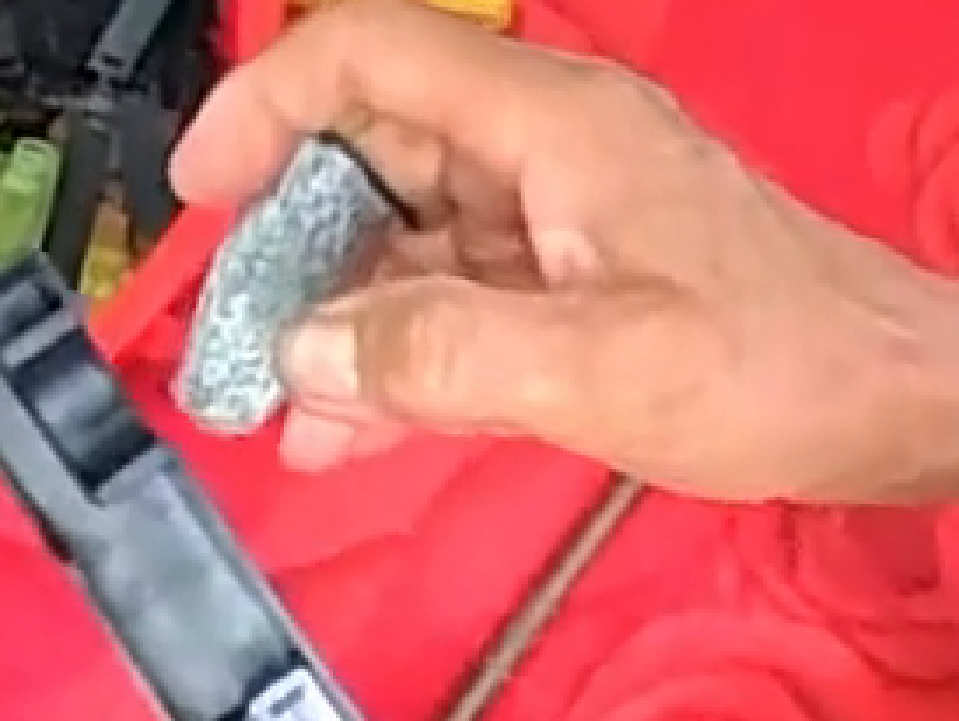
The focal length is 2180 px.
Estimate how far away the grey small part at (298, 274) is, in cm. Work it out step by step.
Edges: (362, 158), (189, 418)
Actual span ≈ 5.3 cm
Span in pixels = √((362 − 189)² + (418 − 158)²) = 312 px
Distance = focal length × actual span / span in pixels = 2180 × 5.3 / 312 = 37.0 cm
